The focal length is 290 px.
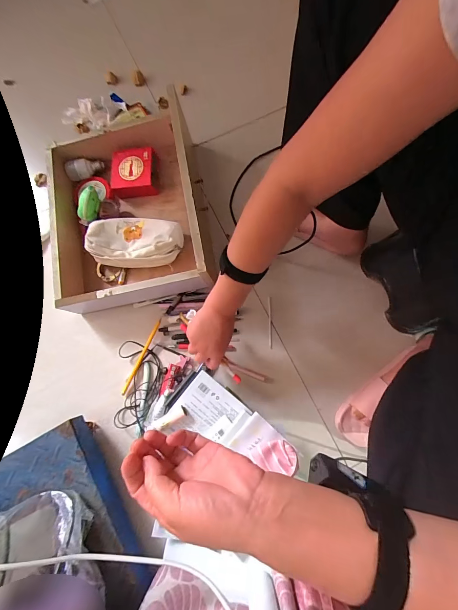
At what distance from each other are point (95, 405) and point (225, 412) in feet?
0.893

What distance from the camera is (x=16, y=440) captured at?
55.5 centimetres

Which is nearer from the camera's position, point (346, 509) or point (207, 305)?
point (346, 509)

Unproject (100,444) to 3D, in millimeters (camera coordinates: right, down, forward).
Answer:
(-254, 276, 564)

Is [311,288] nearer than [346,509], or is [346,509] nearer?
[346,509]

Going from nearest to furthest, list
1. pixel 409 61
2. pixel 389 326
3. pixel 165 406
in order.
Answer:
pixel 409 61
pixel 165 406
pixel 389 326

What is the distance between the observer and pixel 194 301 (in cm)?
62.0

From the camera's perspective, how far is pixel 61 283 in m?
0.567

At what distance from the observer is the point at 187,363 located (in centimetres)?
59.6

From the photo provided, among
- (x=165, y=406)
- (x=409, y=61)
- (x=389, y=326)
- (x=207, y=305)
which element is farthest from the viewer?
(x=389, y=326)

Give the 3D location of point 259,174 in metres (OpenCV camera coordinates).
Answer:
(0.071, -0.304, 0.668)

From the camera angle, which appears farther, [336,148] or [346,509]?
[336,148]

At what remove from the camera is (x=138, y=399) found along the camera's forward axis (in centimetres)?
57.5

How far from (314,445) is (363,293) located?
0.330 m

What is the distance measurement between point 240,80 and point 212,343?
89.3 centimetres

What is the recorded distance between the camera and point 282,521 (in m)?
0.203

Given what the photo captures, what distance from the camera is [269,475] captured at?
232 mm

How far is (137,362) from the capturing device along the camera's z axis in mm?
599

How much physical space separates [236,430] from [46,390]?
1.310 feet

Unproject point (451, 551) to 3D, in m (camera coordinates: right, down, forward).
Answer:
(0.156, 0.173, 0.201)

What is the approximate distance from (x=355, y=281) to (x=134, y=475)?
559 mm

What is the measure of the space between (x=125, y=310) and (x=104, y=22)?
2.773 ft

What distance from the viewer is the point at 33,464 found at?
492 millimetres
